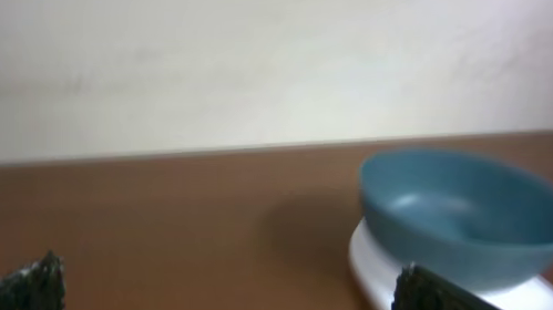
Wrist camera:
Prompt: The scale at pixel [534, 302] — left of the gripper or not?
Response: no

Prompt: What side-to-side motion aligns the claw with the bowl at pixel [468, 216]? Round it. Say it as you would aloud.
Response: twenty-four centimetres to the right

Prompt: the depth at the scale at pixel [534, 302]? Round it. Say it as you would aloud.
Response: thirty centimetres

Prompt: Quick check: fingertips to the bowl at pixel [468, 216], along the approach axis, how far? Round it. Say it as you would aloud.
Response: twenty-three centimetres

